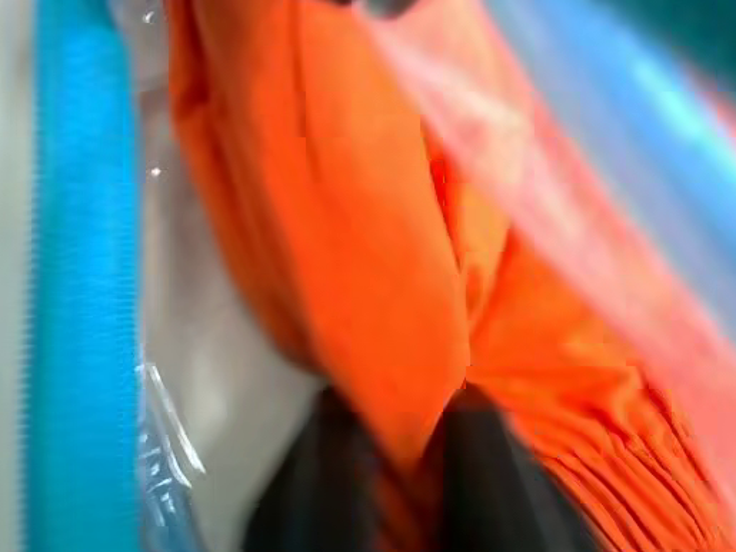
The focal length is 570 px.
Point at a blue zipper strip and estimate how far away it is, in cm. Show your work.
Location: (80, 356)
Opposite edges: (30, 345), (134, 341)
Size in pixels = √((134 - 30)² + (345 - 341)²) = 104 px
Physical size ≈ 1.3 cm
Distance = focal length × physical size / size in pixels = 570 × 1.3 / 104 = 7.1 cm
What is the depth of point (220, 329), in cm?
9.2
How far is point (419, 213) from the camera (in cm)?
7.9
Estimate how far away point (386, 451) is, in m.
0.074
